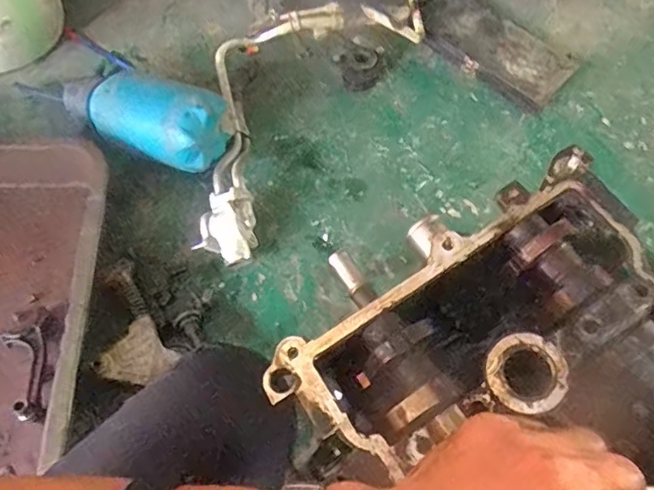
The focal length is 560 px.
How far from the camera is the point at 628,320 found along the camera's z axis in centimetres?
26.3

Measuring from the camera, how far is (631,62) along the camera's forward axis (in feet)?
3.693

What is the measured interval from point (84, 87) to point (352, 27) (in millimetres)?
483

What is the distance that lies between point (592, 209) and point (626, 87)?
3.091 ft

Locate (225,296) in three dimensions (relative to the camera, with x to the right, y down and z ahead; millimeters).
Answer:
(-151, 77, 840)

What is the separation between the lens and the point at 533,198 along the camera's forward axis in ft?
1.063

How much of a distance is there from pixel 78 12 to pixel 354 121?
0.643m

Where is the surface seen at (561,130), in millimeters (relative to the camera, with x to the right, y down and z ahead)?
(435, -212, 1029)

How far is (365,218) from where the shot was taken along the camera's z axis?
943 millimetres

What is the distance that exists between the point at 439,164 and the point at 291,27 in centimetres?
36.8

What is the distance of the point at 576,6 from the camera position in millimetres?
1170

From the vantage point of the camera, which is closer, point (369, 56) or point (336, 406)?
point (336, 406)

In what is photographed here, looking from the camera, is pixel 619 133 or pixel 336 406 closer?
pixel 336 406

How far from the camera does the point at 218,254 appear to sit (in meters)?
0.865

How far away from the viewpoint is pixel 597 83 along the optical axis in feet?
3.565

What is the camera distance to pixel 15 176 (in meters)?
0.925

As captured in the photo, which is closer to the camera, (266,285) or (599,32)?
(266,285)

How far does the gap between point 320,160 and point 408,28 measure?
0.302m

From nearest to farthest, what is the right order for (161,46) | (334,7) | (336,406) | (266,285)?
(336,406), (266,285), (334,7), (161,46)

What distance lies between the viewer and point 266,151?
1010 mm

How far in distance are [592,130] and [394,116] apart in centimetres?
36.9

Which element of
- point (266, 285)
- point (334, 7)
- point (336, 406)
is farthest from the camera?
point (334, 7)

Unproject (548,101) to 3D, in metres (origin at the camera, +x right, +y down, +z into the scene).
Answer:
(0.414, -0.268, 1.039)
